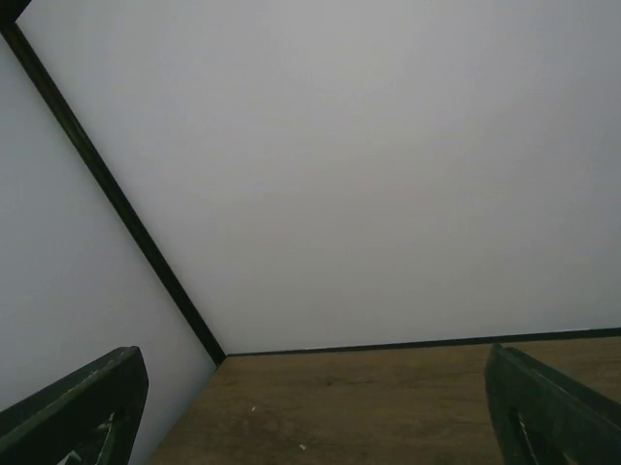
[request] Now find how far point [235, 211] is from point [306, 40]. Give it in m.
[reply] About 0.384 meters.
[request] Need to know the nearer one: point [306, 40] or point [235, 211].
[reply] Point [306, 40], by the look of it.
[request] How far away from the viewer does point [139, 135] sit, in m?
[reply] Maybe 0.838 meters.
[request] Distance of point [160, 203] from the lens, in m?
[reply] Approximately 0.917 meters.
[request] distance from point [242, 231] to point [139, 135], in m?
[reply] Somewhere around 0.313 meters.
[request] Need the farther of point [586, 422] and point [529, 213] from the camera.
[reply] Point [529, 213] is more distant.
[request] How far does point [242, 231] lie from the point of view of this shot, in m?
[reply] It's 0.852 meters away.
